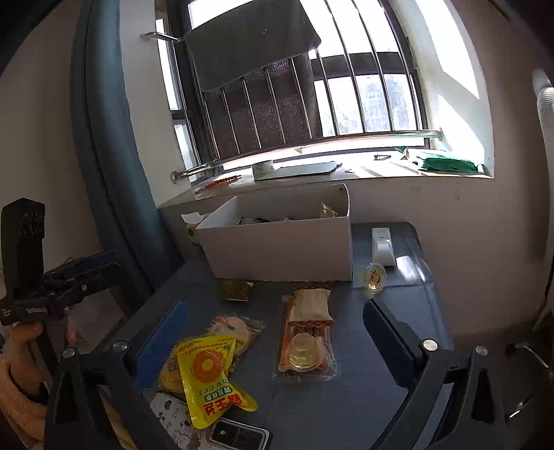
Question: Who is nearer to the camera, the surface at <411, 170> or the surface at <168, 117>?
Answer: The surface at <411, 170>.

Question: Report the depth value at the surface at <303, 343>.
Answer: 227 millimetres.

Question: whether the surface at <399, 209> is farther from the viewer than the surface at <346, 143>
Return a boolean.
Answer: False

